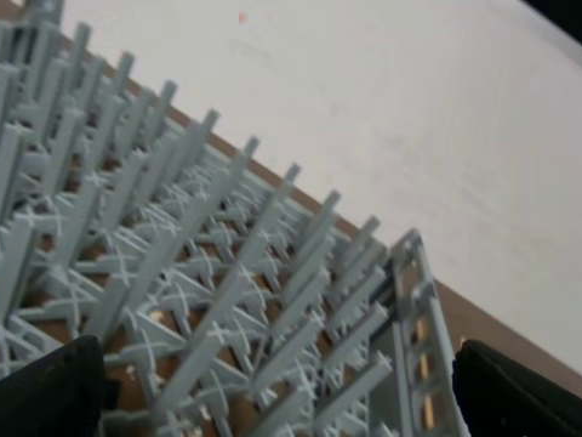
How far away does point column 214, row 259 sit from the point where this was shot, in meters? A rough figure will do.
Looks like 0.35 m.
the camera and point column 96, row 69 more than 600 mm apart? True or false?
false
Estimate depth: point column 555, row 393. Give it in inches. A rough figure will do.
It's about 3 in away.
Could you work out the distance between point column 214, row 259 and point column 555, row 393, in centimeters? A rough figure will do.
Looks like 30 cm.
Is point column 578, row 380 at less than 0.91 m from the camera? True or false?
true
